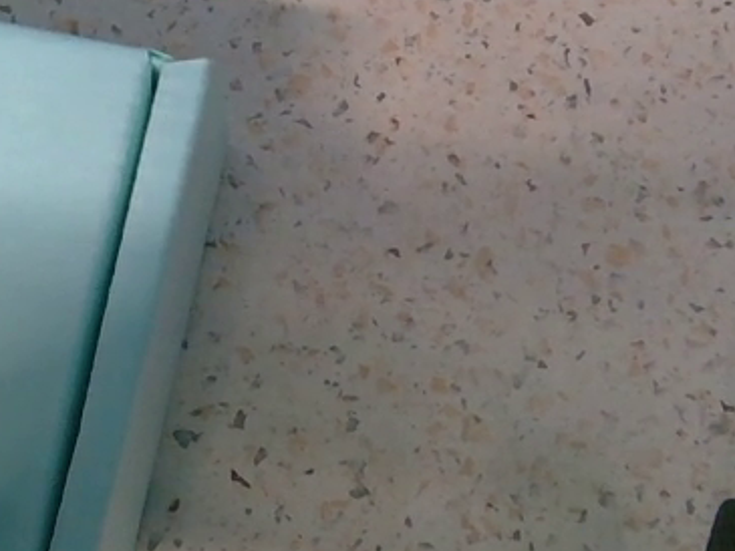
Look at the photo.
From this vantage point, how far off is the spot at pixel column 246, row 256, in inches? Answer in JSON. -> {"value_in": 5.6}
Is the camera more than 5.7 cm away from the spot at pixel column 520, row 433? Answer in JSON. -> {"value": true}
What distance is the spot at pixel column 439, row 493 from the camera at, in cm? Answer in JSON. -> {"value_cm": 13.8}
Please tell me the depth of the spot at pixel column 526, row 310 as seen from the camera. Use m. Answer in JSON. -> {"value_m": 0.143}
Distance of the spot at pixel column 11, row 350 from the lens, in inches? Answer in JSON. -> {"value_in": 3.9}
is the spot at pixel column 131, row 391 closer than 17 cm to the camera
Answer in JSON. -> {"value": true}
